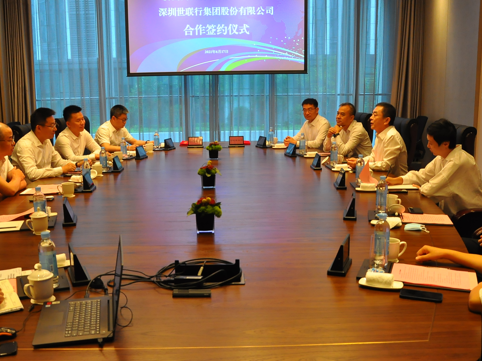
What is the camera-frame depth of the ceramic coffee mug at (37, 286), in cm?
194.1
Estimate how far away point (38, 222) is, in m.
2.829
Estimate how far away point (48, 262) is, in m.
1.943
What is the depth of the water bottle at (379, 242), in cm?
214.9
